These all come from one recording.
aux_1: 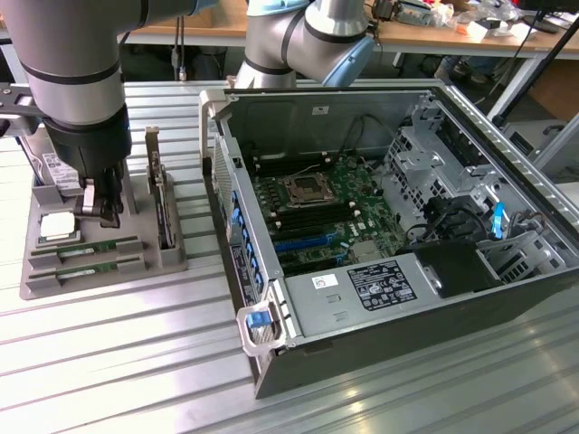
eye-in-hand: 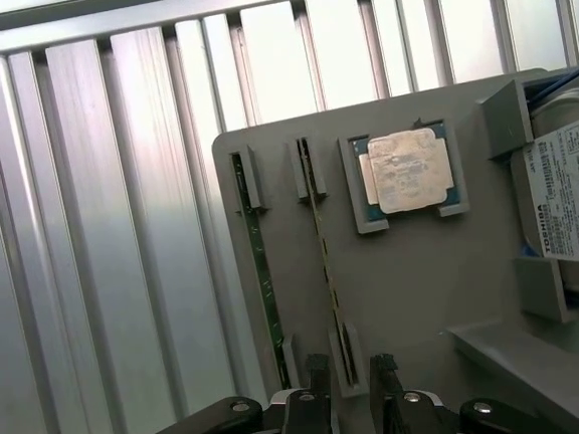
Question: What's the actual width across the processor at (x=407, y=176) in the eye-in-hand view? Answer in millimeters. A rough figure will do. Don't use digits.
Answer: fifty millimetres

